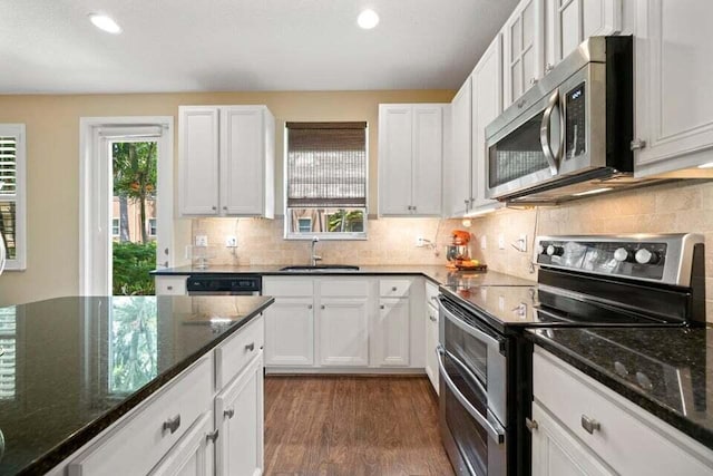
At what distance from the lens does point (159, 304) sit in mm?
1548

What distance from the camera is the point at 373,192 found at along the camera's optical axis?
3689 millimetres

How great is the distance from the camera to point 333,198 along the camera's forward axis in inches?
146

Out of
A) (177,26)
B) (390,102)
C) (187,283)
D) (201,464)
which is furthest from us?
(390,102)

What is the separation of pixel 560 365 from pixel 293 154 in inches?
125

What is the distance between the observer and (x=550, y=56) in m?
1.58

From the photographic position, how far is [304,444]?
7.01 feet

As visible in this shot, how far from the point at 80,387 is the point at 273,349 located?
8.14 ft

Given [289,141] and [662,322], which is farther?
[289,141]

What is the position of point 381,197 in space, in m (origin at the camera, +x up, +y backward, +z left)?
(0.36, -3.38, -0.22)

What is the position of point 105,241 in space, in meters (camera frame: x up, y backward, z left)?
(-0.03, -3.88, 2.56)

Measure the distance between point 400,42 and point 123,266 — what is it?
11.2 ft

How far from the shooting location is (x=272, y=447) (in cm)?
210

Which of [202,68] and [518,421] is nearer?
[518,421]

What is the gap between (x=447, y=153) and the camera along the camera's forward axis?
10.9 ft

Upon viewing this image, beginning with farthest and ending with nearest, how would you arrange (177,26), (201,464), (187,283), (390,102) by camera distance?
1. (390,102)
2. (187,283)
3. (177,26)
4. (201,464)

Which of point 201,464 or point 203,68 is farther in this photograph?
point 203,68

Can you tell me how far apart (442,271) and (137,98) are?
11.1ft

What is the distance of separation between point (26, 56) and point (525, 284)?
410cm

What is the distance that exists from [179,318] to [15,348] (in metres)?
0.43

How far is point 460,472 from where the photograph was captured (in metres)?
1.71

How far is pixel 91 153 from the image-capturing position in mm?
3834

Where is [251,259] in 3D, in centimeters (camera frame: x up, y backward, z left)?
(-21, -372, 103)
